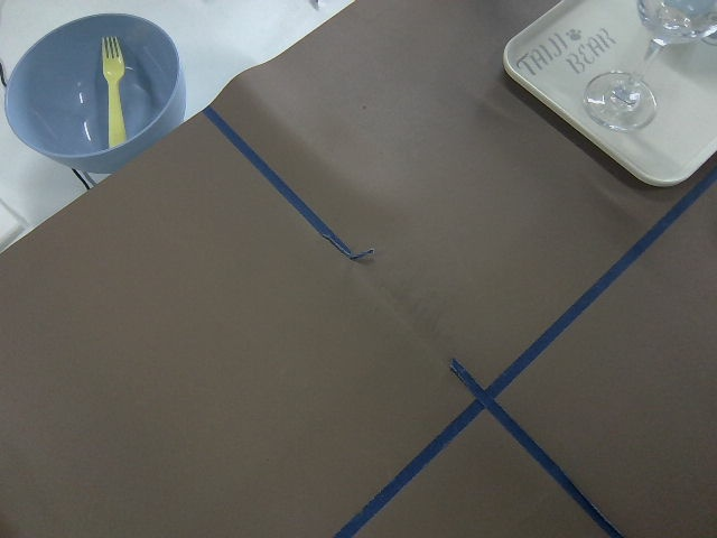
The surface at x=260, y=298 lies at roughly 0.47m from the camera.
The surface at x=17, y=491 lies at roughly 0.42m from the camera.
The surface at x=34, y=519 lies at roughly 0.41m from the camera.
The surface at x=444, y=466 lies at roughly 0.41m from the camera.
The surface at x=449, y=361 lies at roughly 0.44m from the camera.
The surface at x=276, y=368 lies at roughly 0.44m from the camera.
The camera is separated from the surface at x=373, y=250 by 0.48m.
